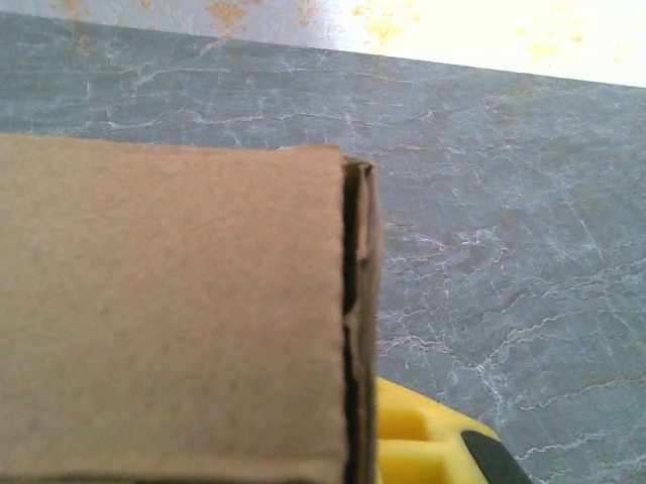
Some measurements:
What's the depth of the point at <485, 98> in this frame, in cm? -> approximately 33.6 centimeters
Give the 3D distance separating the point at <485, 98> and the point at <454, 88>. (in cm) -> approximately 2.7 centimeters
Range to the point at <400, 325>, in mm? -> approximately 195 millimeters
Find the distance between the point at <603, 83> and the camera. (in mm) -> approximately 371 millimeters
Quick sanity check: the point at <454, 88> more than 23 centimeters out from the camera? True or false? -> true
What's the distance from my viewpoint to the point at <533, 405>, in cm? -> approximately 17.5 centimeters
